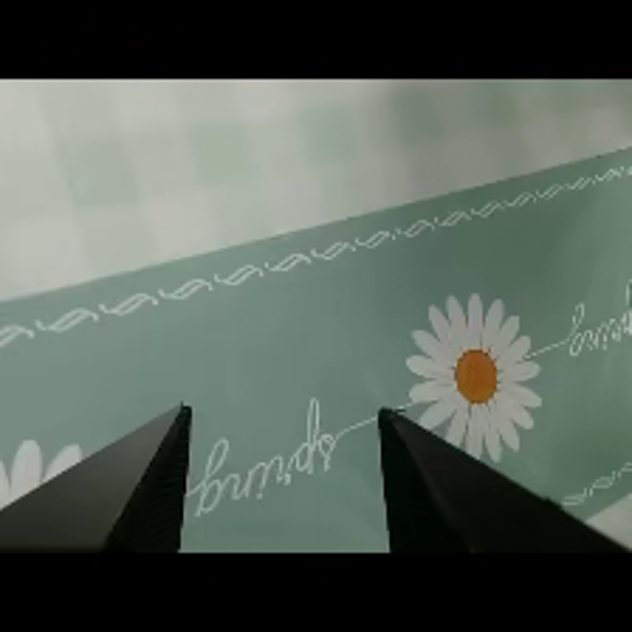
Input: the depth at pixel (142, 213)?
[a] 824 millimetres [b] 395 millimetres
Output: b
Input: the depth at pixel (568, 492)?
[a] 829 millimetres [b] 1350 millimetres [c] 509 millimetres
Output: c
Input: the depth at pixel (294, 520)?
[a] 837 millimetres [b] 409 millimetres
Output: b
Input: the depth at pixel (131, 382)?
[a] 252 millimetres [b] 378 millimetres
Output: b
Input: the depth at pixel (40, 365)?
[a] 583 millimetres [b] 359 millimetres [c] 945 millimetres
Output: b
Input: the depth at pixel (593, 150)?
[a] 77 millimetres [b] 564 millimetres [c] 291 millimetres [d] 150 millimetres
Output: b
